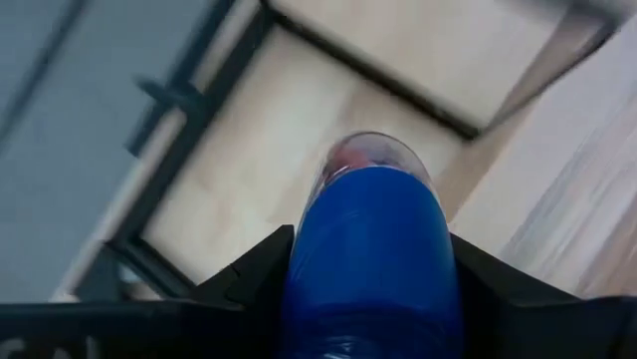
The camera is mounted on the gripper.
From where the camera sits, does the wide medicine bottle near (370, 248) lie nearer than the spot at (2, 232)? Return a boolean.
True
From the camera's point of view, is the spot at (576, 97) or the spot at (598, 332) farther away?
The spot at (576, 97)
How far does the spot at (530, 66) lie from the point of view of this shot? (Unit: centimeters)
Roughly 22.1 centimetres
Is the spot at (512, 293) further back in the scene than the spot at (347, 69)? Return a boolean.
False
camera to the spot at (172, 233) distance pls
(Unit: centimeters)
Roughly 31.8 centimetres
I'm wondering how far the spot at (2, 232) is from the wide medicine bottle near (370, 248). (Unit: centimeters)
Roughly 165.7 centimetres
